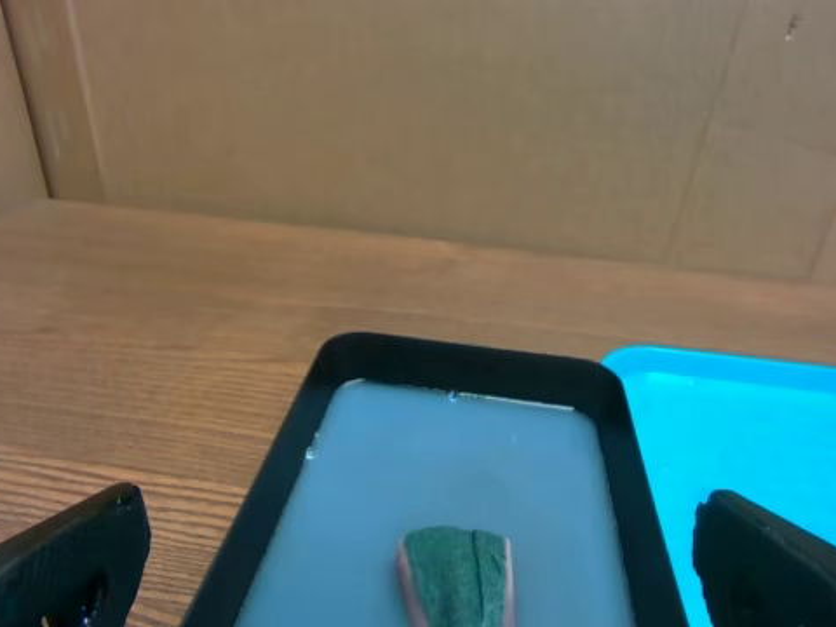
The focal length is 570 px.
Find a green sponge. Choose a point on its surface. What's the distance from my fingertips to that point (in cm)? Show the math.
Where the fingertips would meet: pixel (418, 515), depth ≈ 9.5 cm
Green sponge: pixel (453, 559), depth ≈ 24.5 cm
Forward = object depth − fingertip depth = 24.5 − 9.5 = 15.0 cm
Right of the fingertips ≈ 1.4 cm
Down from the fingertips ≈ 7.2 cm
Total distance = √(forward² + right² + down²) = √(15.0² + 1.4² + 7.2²) = 16.7 cm
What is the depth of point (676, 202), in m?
0.575
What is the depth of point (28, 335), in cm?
42.2
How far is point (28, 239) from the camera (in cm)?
56.4
